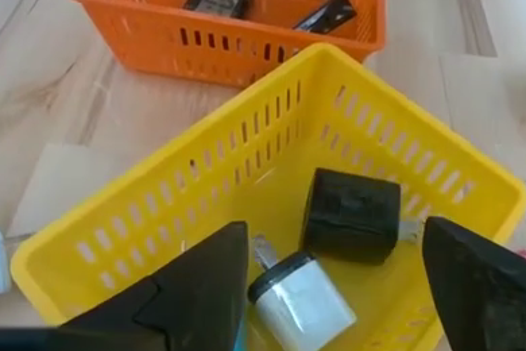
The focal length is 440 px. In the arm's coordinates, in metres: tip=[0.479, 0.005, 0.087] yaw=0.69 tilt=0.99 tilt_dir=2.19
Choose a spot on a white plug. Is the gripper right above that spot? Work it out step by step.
White plug: pixel (301, 308)
Going straight down, the gripper lands at: (311, 316)
Offset right in the image ≈ -0.003 m
Offset up in the image ≈ 0.003 m
Image right, in the arm's axes = (cos(yaw), sin(yaw)) = (cos(0.69), sin(0.69)) = (0.771, 0.637)
Image up, in the arm's axes = (-sin(yaw), cos(yaw)) = (-0.637, 0.771)
Move = offset right * image right + offset up * image up = -0.003 * (0.771, 0.637) + 0.003 * (-0.637, 0.771) = (-0.004, 0.000) m
Goal = tip + move = (0.479, 0.005) + (-0.004, 0.000) = (0.475, 0.005) m
Length of the move = sqrt((-0.004)^2 + 0.000^2) = 0.004 m
Lined up (within 0.02 m)? 0.004 < 0.02, so yes
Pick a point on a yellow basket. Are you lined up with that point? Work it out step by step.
Yellow basket: pixel (447, 159)
Going straight down, the gripper lands at: (311, 316)
Offset right in the image ≈ 0.056 m
Offset up in the image ≈ 0.061 m
Image right, in the arm's axes = (cos(yaw), sin(yaw)) = (cos(0.69), sin(0.69)) = (0.771, 0.637)
Image up, in the arm's axes = (-sin(yaw), cos(yaw)) = (-0.637, 0.771)
Move = offset right * image right + offset up * image up = 0.056 * (0.771, 0.637) + 0.061 * (-0.637, 0.771) = (0.004, 0.083) m
Goal = tip + move = (0.479, 0.005) + (0.004, 0.083) = (0.483, 0.088) m
Length of the move = sqrt(0.004^2 + 0.083^2) = 0.083 m
Lined up (within 0.02 m)? 0.083 >= 0.02, so no
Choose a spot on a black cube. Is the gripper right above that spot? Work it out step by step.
Black cube: pixel (351, 213)
Going straight down, the gripper lands at: (311, 316)
Offset right in the image ≈ 0.017 m
Offset up in the image ≈ 0.041 m
Image right, in the arm's axes = (cos(yaw), sin(yaw)) = (cos(0.69), sin(0.69)) = (0.771, 0.637)
Image up, in the arm's axes = (-sin(yaw), cos(yaw)) = (-0.637, 0.771)
Move = offset right * image right + offset up * image up = 0.017 * (0.771, 0.637) + 0.041 * (-0.637, 0.771) = (-0.013, 0.042) m
Goal = tip + move = (0.479, 0.005) + (-0.013, 0.042) = (0.466, 0.047) m
Length of the move = sqrt((-0.013)^2 + 0.042^2) = 0.044 m
Lined up (within 0.02 m)? 0.044 >= 0.02, so no
